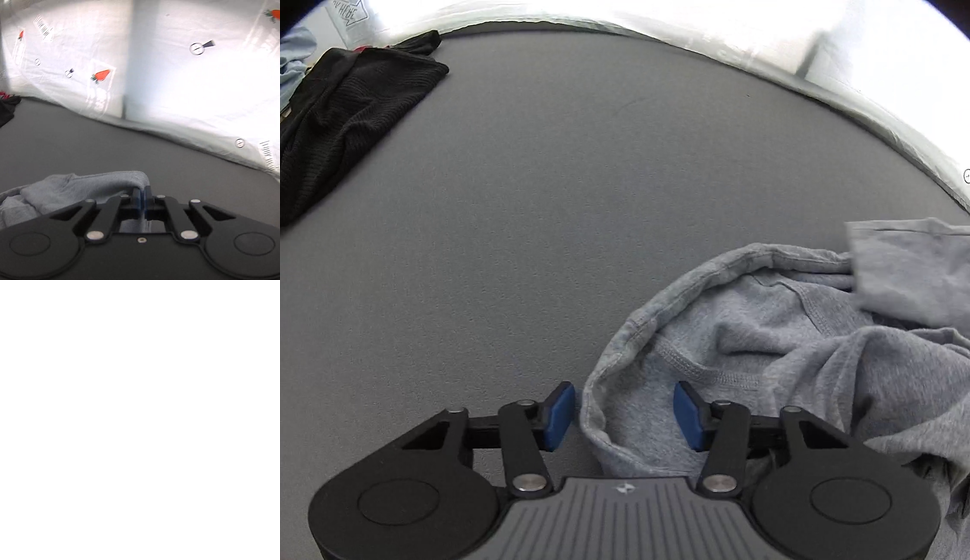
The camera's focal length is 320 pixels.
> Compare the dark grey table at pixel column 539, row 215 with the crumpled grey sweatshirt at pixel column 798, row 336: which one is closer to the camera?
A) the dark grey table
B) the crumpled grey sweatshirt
B)
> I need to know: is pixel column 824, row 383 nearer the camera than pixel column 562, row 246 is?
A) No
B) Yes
B)
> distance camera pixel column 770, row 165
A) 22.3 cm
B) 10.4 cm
A)
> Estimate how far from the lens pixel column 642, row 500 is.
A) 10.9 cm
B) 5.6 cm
B)
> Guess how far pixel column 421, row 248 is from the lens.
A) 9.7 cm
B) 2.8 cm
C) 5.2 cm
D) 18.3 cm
D)
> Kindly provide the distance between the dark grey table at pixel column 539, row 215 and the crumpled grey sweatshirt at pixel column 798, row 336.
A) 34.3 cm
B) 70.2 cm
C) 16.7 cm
C)
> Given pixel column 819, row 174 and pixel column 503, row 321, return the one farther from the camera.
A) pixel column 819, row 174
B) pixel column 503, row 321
A)
